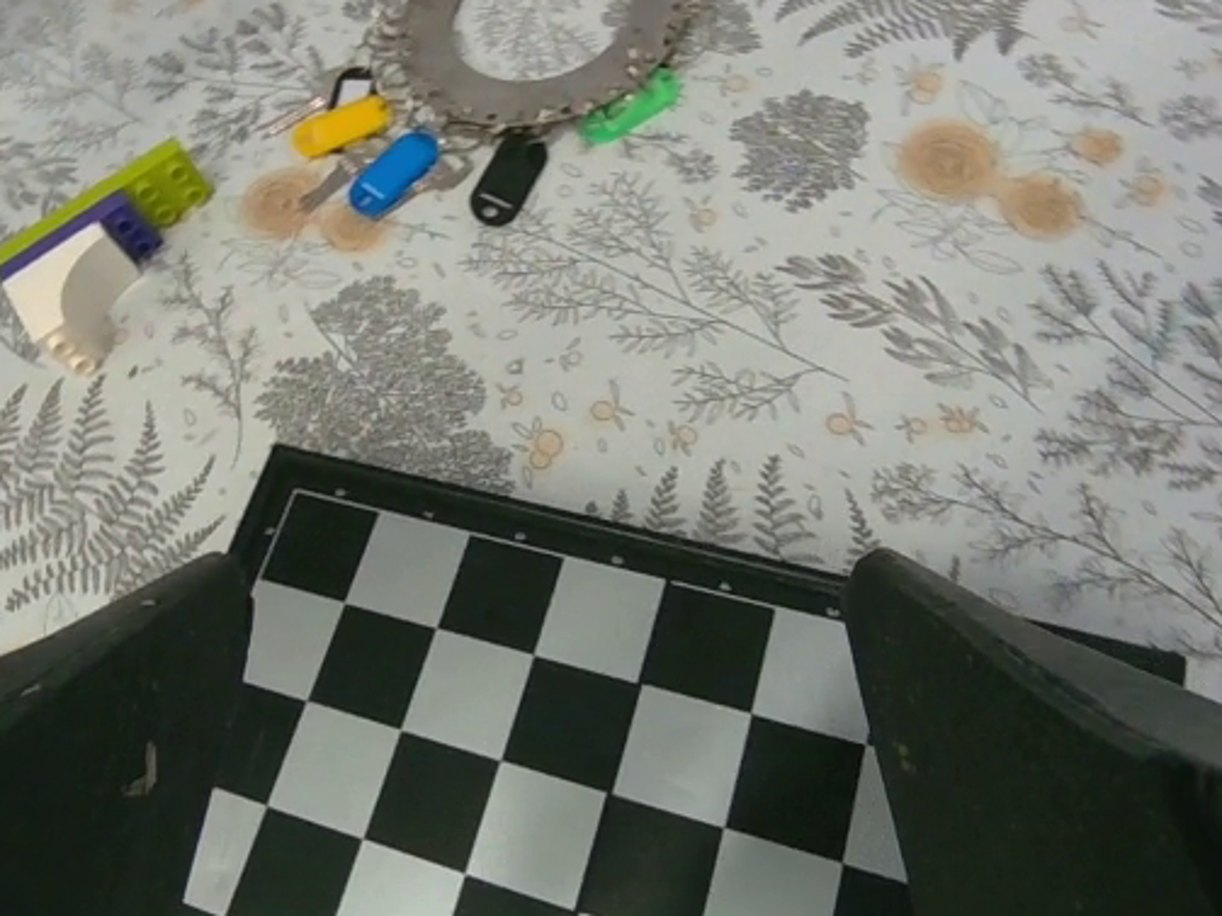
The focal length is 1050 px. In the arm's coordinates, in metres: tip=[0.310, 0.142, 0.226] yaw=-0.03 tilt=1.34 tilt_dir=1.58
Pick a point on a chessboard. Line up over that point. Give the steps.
Chessboard: pixel (552, 820)
Where the gripper would land: (661, 783)
Offset right in the picture ≈ -0.034 m
Offset up in the picture ≈ -0.010 m
Picture right, in the arm's axes = (cos(yaw), sin(yaw)) = (cos(-0.03), sin(-0.03)) = (1.000, -0.030)
Picture up, in the arm's axes = (-sin(yaw), cos(yaw)) = (0.030, 1.000)
Move = offset right * picture right + offset up * picture up = -0.034 * (1.000, -0.030) + (-0.010) * (0.030, 1.000) = (-0.034, -0.009) m
Goal = tip + move = (0.310, 0.142) + (-0.034, -0.009) = (0.276, 0.133) m
Distance to move = sqrt((-0.034)^2 + (-0.009)^2) = 0.035 m
Lined up before the move (within 0.02 m)? 0.035 >= 0.02, so no
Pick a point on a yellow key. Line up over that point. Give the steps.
Yellow key: pixel (351, 122)
Where the gripper would land: (661, 783)
Offset right in the picture ≈ -0.129 m
Offset up in the picture ≈ 0.295 m
Picture right, in the arm's axes = (cos(yaw), sin(yaw)) = (cos(-0.03), sin(-0.03)) = (1.000, -0.030)
Picture up, in the arm's axes = (-sin(yaw), cos(yaw)) = (0.030, 1.000)
Move = offset right * picture right + offset up * picture up = -0.129 * (1.000, -0.030) + 0.295 * (0.030, 1.000) = (-0.120, 0.299) m
Goal = tip + move = (0.310, 0.142) + (-0.120, 0.299) = (0.190, 0.441) m
Distance to move = sqrt((-0.120)^2 + 0.299^2) = 0.322 m
Lined up before the move (within 0.02 m)? 0.322 >= 0.02, so no
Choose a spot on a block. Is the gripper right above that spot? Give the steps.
Block: pixel (66, 287)
Where the gripper would land: (661, 783)
Offset right in the picture ≈ -0.238 m
Offset up in the picture ≈ 0.203 m
Picture right, in the arm's axes = (cos(yaw), sin(yaw)) = (cos(-0.03), sin(-0.03)) = (1.000, -0.030)
Picture up, in the arm's axes = (-sin(yaw), cos(yaw)) = (0.030, 1.000)
Move = offset right * picture right + offset up * picture up = -0.238 * (1.000, -0.030) + 0.203 * (0.030, 1.000) = (-0.232, 0.210) m
Goal = tip + move = (0.310, 0.142) + (-0.232, 0.210) = (0.078, 0.352) m
Distance to move = sqrt((-0.232)^2 + 0.210^2) = 0.313 m
Lined up (within 0.02 m)? 0.313 >= 0.02, so no
